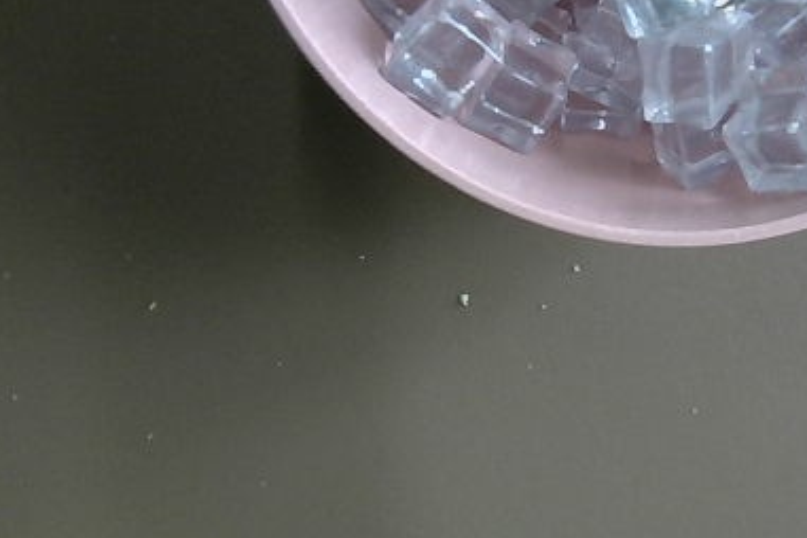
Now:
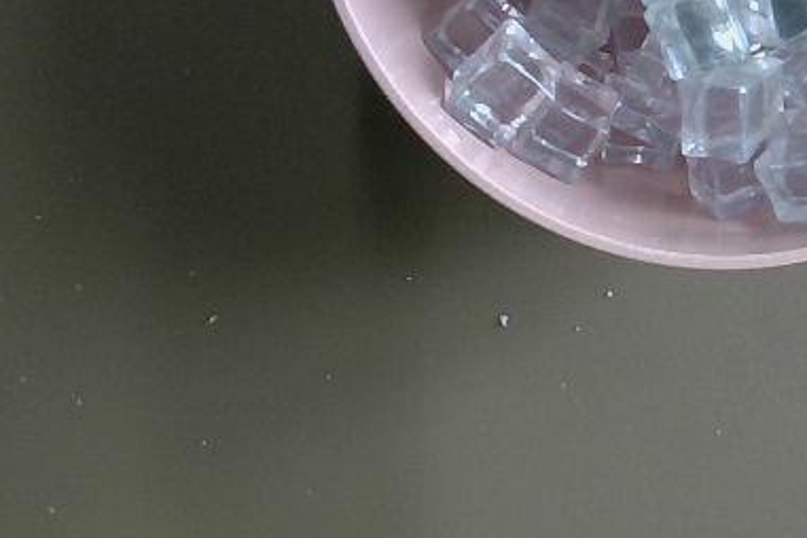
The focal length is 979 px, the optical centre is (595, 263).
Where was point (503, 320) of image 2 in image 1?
[464, 300]
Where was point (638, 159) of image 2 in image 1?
[601, 125]
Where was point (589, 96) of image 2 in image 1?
[544, 58]
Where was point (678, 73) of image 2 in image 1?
[638, 30]
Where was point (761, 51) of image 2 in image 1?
[729, 5]
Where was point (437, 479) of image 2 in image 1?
[399, 469]
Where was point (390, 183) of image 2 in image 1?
[338, 155]
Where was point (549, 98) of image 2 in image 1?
[498, 62]
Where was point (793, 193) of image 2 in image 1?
[766, 160]
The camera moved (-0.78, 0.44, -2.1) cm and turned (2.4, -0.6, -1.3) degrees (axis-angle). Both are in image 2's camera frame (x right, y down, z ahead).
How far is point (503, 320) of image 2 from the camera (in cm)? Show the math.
Match in image 1: (464, 300)
Lens distortion: small
Without the rotation = (464, 300) rotated by (-2.4, 0.6, 1.3) degrees = (473, 338)
Shift in x = 473 - 503 = -30 px
Pixels from centre = 473 - 595 = -122 px
Depth = (focal length · move right - pixels from centre · move ahead) / shift = (979 · (-0.78) - (-122) · (-2.1)) / (-30) = (-763.62 - 256.2) / (-30) = -1019.82 / (-30) = 34.0 cm
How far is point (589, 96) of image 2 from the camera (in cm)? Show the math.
Match in image 1: (544, 58)
Lens distortion: small
Without the rotation = (544, 58) rotated by (-2.4, 0.6, 1.3) degrees = (559, 100)
Shift in x = 559 - 589 = -30 px
Pixels from centre = 559 - 595 = -36 px
Depth = (focal length · move right - pixels from centre · move ahead) / shift = (979 · (-0.78) - (-36) · (-2.1)) / (-30) = (-763.62 - 75.6) / (-30) = -839.22 / (-30) = 28.0 cm
